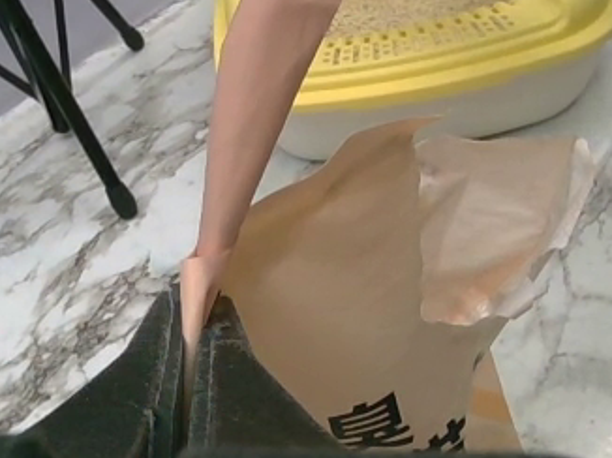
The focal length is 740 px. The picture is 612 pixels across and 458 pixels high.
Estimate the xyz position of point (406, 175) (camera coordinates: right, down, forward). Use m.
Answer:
(0.022, -0.012, 0.170)

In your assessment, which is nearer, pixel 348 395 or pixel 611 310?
pixel 348 395

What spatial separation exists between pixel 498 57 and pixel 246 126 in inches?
14.80

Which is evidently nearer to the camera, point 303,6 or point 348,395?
point 303,6

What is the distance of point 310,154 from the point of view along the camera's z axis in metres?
0.55

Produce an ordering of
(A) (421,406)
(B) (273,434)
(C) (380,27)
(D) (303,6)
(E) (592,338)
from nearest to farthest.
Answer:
1. (B) (273,434)
2. (D) (303,6)
3. (A) (421,406)
4. (E) (592,338)
5. (C) (380,27)

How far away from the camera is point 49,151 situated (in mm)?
641

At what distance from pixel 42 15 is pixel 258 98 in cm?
62.8

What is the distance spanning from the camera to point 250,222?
152 millimetres

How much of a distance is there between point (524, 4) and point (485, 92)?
6.2 centimetres

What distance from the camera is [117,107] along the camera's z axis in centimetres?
66.3

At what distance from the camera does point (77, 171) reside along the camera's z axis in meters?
0.61

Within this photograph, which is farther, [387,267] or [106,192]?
[106,192]

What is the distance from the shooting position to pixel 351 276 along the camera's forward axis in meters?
0.17

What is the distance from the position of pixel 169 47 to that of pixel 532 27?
1.230 ft

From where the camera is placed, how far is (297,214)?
15.8cm

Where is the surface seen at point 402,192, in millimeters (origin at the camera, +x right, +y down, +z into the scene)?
(22, -8, 170)

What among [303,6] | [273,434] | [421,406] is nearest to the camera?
[273,434]

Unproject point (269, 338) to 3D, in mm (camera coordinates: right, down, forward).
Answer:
(-8, 24, 164)

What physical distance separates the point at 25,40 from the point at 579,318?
0.40 m

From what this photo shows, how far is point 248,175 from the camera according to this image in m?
0.13

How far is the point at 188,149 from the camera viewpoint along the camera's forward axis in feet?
1.97

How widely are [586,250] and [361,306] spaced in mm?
324
